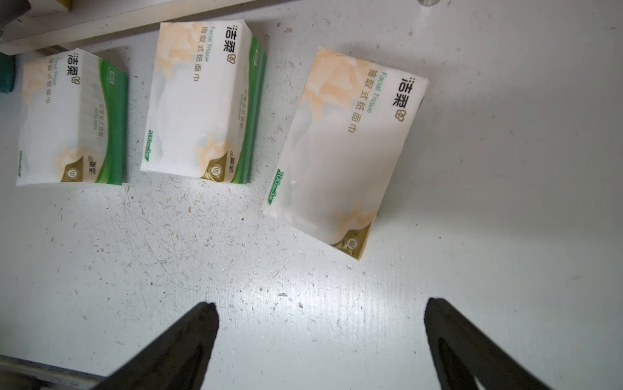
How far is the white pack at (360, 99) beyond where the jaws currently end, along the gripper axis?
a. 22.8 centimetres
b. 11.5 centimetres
b. 11.5 centimetres
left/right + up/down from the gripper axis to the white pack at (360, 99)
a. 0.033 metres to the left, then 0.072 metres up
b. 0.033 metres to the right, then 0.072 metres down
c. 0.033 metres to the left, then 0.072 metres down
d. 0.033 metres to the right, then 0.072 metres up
d. 0.033 metres to the right, then 0.072 metres up
